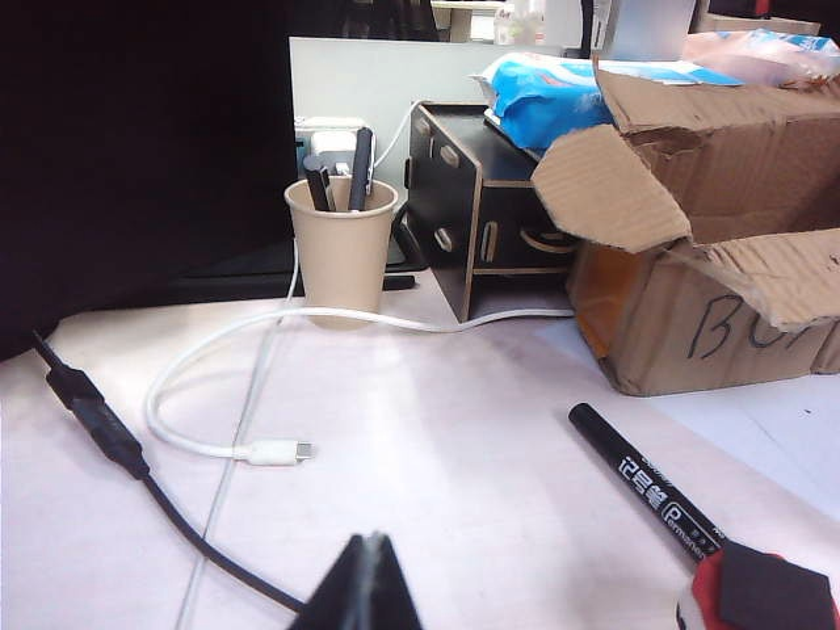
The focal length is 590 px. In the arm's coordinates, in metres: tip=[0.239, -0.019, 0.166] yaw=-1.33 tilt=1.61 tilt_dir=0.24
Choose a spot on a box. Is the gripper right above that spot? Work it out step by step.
Box: at (709, 302)
Going straight down, the gripper lands: below the image
Error right in the image ≈ 0.169 m
Error up in the image ≈ 0.238 m
Image right, in the arm's axes = (cos(yaw), sin(yaw)) = (cos(-1.33), sin(-1.33)) = (0.238, -0.971)
Image up, in the arm's axes = (-sin(yaw), cos(yaw)) = (0.971, 0.238)
Move = error right * image right + error up * image up = 0.169 * (0.238, -0.971) + 0.238 * (0.971, 0.238) = (0.271, -0.107) m
Target = tip + move = (0.239, -0.019) + (0.271, -0.107) = (0.510, -0.126) m
Distance to move = sqrt(0.271^2 + (-0.107)^2) = 0.291 m
Lined up (within 0.02 m)? 0.291 >= 0.02, so no
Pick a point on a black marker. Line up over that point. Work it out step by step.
Black marker: at (643, 479)
Going straight down, the gripper lands: below the image
Error right in the image ≈ 0.123 m
Error up in the image ≈ 0.163 m
Image right, in the arm's axes = (cos(yaw), sin(yaw)) = (cos(-1.33), sin(-1.33)) = (0.238, -0.971)
Image up, in the arm's axes = (-sin(yaw), cos(yaw)) = (0.971, 0.238)
Move = error right * image right + error up * image up = 0.123 * (0.238, -0.971) + 0.163 * (0.971, 0.238) = (0.188, -0.081) m
Target = tip + move = (0.239, -0.019) + (0.188, -0.081) = (0.427, -0.100) m
Distance to move = sqrt(0.188^2 + (-0.081)^2) = 0.205 m
Lined up before the move (within 0.02 m)? 0.205 >= 0.02, so no
